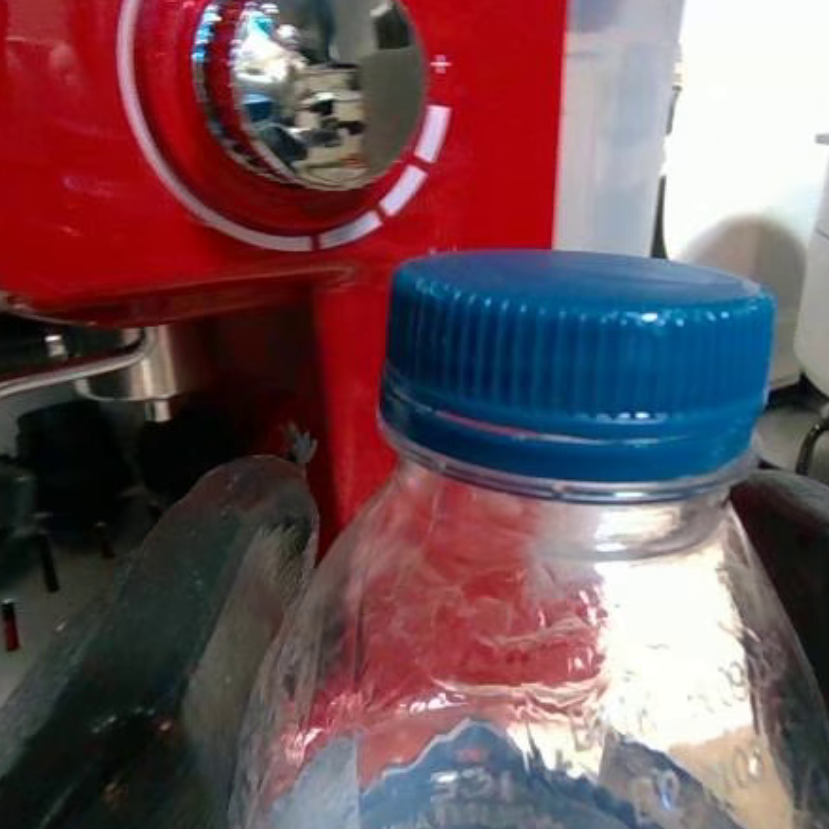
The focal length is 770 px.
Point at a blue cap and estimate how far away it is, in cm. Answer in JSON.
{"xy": [603, 369], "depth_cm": 5.9}
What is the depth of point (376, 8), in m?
0.15
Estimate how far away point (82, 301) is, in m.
0.15
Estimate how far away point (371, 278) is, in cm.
19.3
